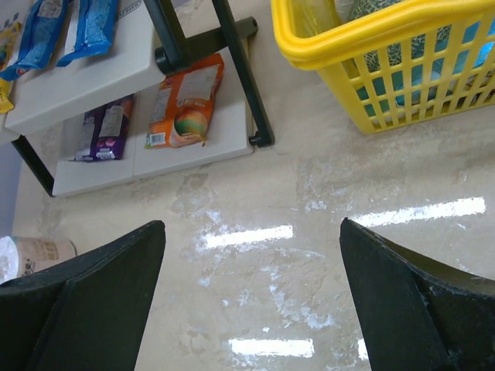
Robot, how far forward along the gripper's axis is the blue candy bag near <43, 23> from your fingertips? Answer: Close to 28.0 cm.
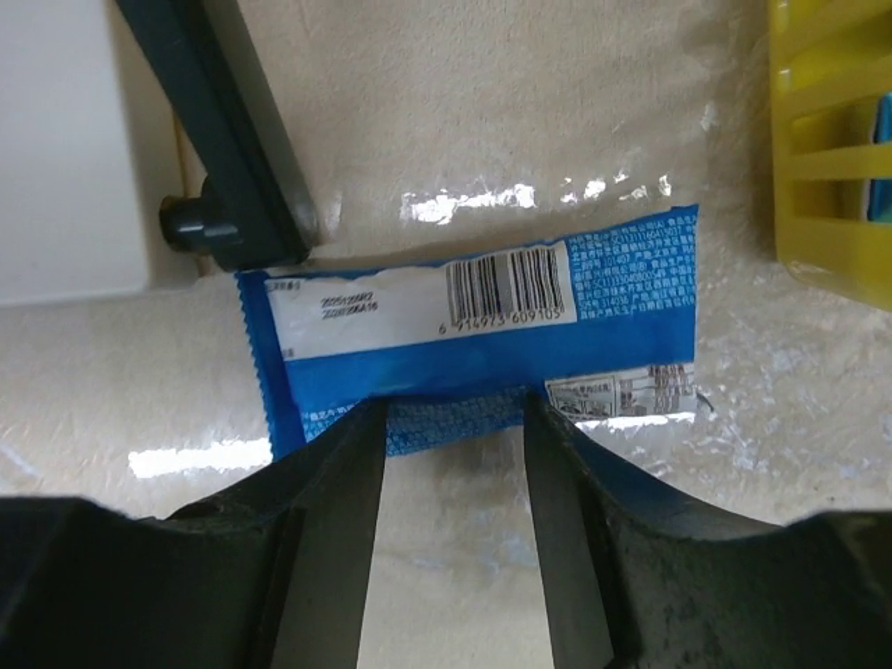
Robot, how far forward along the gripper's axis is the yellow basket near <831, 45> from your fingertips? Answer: Close to 3.9 cm.
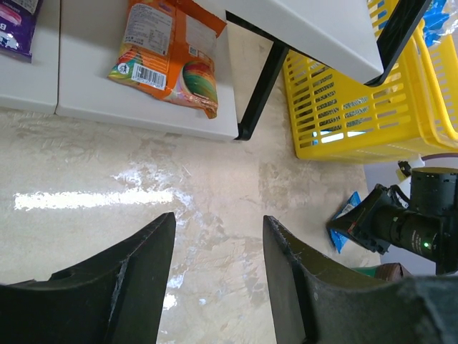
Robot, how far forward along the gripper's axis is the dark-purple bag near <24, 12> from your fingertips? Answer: Close to 18.9 cm.
